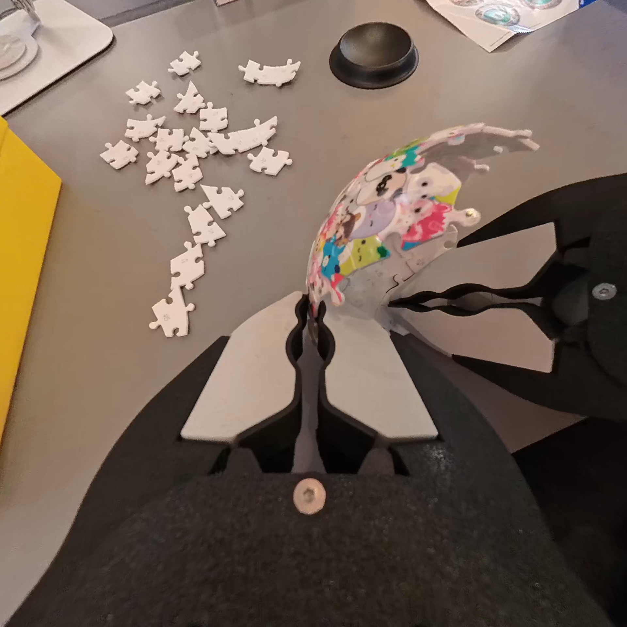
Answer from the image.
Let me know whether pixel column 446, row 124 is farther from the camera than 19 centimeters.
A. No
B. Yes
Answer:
B.
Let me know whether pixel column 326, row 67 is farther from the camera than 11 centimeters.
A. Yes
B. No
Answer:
A.
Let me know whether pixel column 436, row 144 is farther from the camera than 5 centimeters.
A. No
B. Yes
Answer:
B.
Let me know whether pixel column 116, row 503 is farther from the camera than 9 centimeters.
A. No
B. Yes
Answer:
A.
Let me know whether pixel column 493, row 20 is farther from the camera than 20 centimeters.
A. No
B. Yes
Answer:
B.
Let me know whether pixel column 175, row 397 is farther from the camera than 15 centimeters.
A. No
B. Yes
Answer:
A.
